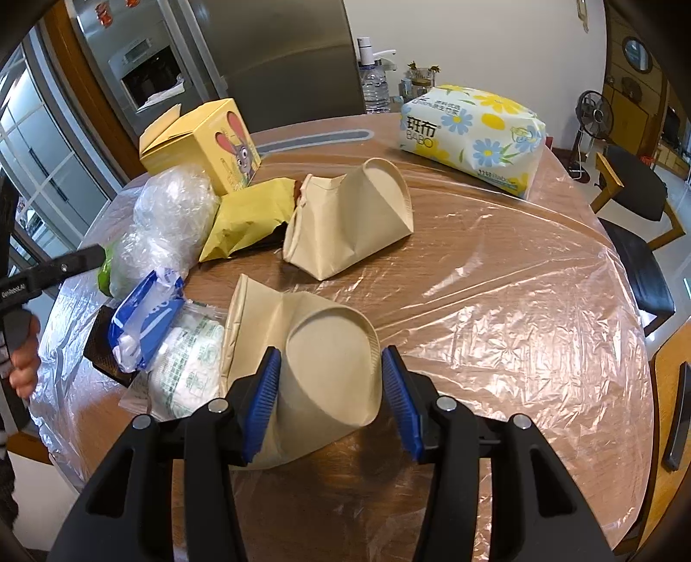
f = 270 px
**Question:** In this picture, how far from the camera is the table at column 496, row 303? Answer in millimetres. A rough figure will do. Leave out the unit.
**Answer:** 130

**Question:** Say whether the point at column 406, row 258 sits closer to the lens than the crushed paper cup at column 320, row 372 does. (Y/N)
**Answer:** N

**Question:** Along the viewing direction, how far away is the point at column 464, row 110? Answer in millimetres. A rough figure will do. Leave out the unit.
**Answer:** 156

**Question:** Depth estimate for the point at column 269, row 455, please. Answer in millimetres. A rough figure will do. Leave out the unit.
**Answer:** 98

**Question:** How far is the crushed paper cup at column 320, row 372 located from the table at column 496, row 303? Answer in millimetres. A rough figure will do. Leave out the unit.
**Answer:** 104

**Question:** Estimate the distance between the camera and the point at column 340, row 75. Answer in millimetres. A rough figure will do. Leave out the unit.
**Answer:** 648

